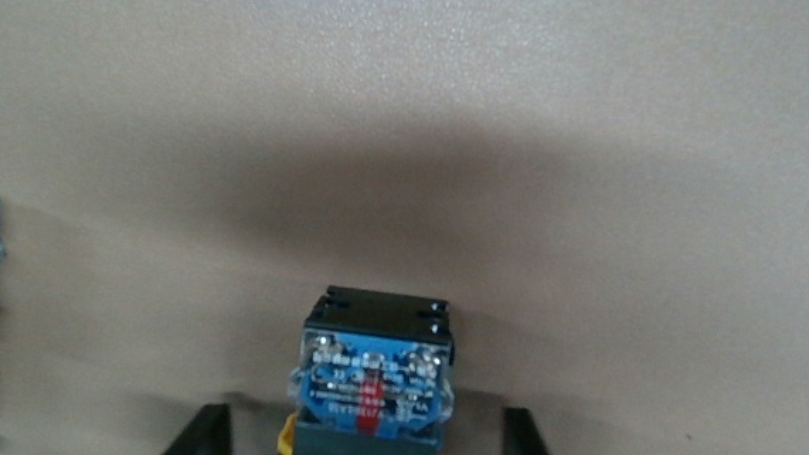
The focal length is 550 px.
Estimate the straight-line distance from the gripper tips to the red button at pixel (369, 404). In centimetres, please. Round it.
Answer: That's about 5 centimetres.
